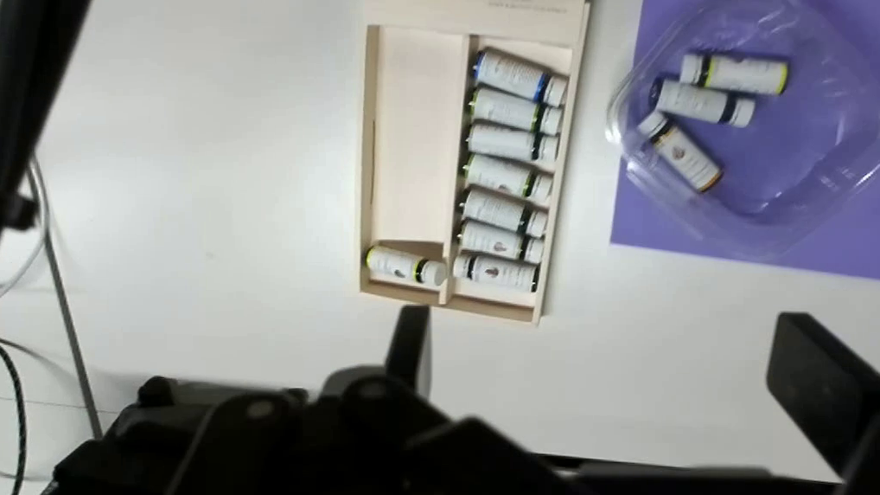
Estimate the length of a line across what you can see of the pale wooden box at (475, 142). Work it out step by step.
Actual span ≈ 18.7 cm
Edge pixels: (361, 125), (566, 157)
Span in pixels = sqrt((566 - 361)^2 + (157 - 125)^2) = 207 px
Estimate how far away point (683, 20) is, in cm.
50.1
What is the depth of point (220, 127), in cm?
61.0
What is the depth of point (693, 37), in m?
0.502
